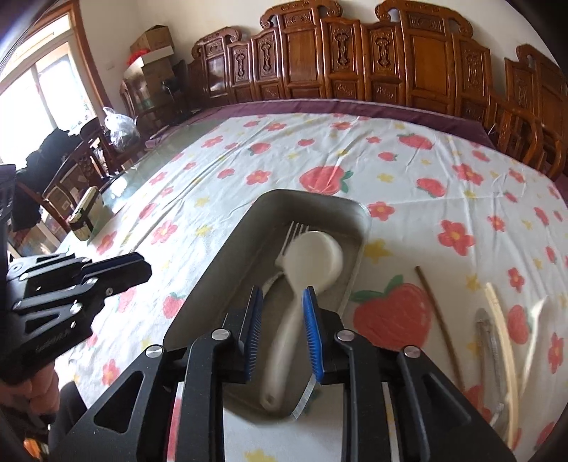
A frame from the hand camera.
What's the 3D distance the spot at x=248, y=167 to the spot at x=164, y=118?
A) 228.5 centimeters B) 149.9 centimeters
B)
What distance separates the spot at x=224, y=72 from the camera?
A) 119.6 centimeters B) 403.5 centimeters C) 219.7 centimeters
A)
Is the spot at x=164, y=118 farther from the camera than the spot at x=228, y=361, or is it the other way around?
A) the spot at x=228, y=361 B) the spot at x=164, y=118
B)
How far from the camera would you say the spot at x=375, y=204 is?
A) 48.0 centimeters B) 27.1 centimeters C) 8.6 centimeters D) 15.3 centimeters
B)
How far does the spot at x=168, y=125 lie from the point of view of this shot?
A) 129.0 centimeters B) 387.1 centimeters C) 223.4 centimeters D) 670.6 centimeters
A)
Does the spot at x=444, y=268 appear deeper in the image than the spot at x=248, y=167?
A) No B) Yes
A)
